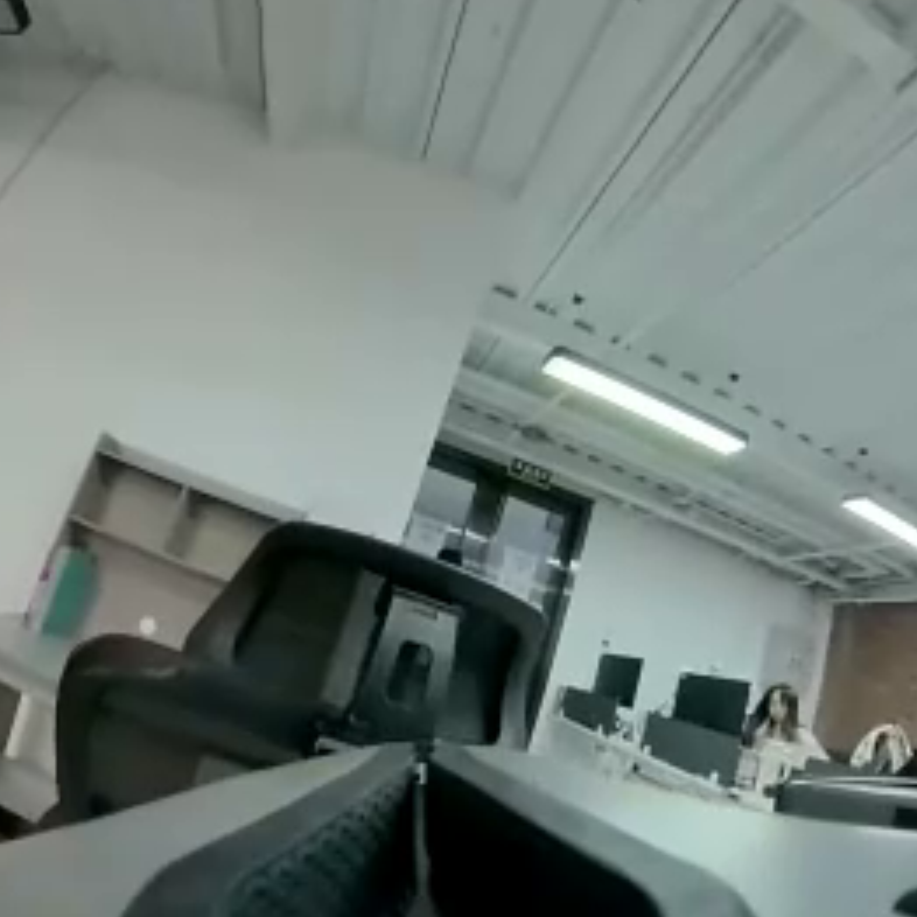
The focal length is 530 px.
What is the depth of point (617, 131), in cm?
164.6
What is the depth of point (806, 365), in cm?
244.4
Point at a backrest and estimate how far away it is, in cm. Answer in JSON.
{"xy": [407, 645], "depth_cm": 39.4}
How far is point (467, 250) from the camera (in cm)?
198.1
